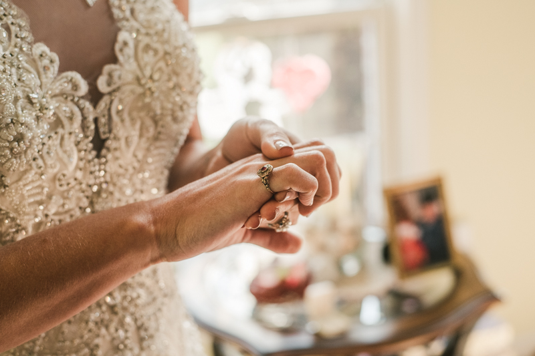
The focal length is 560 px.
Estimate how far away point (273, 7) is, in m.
1.328
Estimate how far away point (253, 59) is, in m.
1.342
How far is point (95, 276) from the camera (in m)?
0.549
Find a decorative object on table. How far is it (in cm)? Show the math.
Position in the image: (418, 227)
Opposite edges: (414, 183), (422, 271)
Apparent span = √((422 - 414)² + (271 - 183)²) = 88 px
Physical span ≈ 18.0 cm
Distance = focal length · physical span / apparent span = 560 · 18.0 / 88 = 114.5 cm
